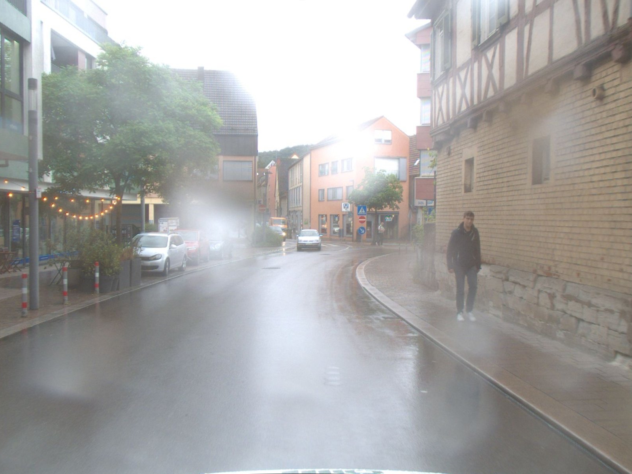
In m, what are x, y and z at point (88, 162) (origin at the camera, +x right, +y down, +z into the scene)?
(-6.39, -2.00, 17.73)

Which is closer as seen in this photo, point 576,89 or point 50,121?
point 576,89

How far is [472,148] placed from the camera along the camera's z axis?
13033mm

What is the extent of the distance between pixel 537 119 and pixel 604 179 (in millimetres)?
2216

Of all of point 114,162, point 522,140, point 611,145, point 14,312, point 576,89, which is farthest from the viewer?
point 114,162

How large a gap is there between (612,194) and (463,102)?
5976 millimetres

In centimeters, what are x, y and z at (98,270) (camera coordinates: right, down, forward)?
(-557, 81, 1617)

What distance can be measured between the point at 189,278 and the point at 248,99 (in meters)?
35.3

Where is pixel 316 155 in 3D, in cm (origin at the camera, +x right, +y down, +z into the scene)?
(5, -943, 7729)

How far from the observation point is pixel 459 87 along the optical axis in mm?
13370

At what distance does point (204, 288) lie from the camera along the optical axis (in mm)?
17451

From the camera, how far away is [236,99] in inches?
2140

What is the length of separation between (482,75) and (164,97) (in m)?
10.3

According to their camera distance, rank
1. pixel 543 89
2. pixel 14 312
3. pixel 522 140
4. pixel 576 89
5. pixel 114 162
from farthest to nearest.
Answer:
pixel 114 162, pixel 14 312, pixel 522 140, pixel 543 89, pixel 576 89

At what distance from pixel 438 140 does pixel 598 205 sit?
737 cm

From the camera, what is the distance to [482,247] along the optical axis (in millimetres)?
11087

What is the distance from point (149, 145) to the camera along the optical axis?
637 inches

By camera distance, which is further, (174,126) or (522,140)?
(174,126)

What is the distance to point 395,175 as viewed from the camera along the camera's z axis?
67458mm

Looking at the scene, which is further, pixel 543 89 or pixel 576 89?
pixel 543 89

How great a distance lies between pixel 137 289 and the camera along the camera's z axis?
58.7ft

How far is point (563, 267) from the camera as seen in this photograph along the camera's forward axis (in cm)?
883

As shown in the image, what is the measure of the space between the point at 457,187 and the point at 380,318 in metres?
3.93
